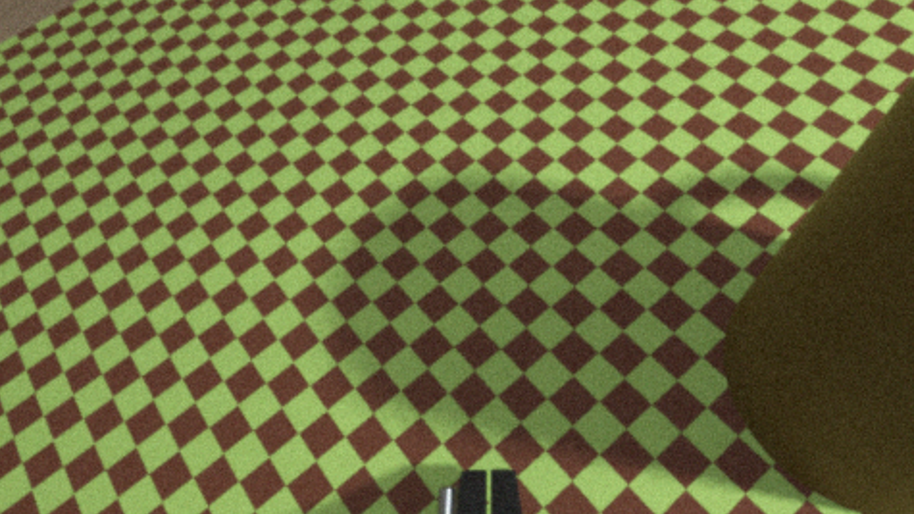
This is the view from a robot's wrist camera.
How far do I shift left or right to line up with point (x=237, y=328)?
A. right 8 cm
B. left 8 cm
B
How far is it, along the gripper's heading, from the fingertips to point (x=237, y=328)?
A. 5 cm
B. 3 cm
A
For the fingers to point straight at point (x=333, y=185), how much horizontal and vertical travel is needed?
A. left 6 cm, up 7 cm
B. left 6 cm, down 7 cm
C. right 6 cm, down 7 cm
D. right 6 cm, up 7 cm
A
